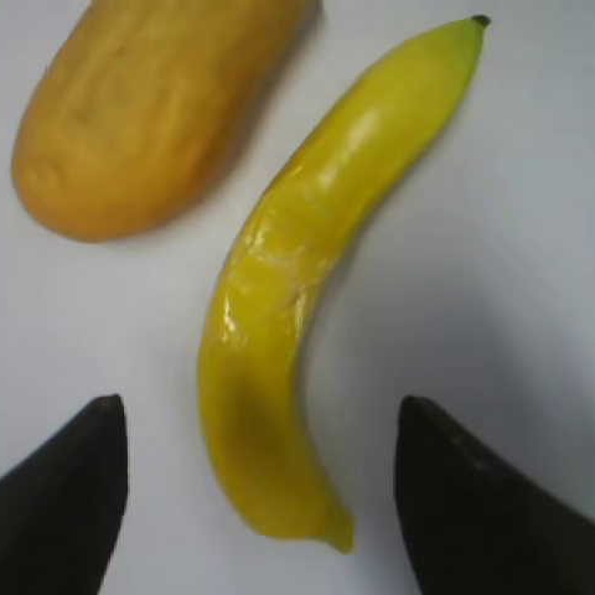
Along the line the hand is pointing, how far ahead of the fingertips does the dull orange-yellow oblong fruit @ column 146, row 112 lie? 6.5 cm
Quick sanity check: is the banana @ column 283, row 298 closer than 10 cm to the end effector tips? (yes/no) yes
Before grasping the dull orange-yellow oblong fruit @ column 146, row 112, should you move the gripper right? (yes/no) no
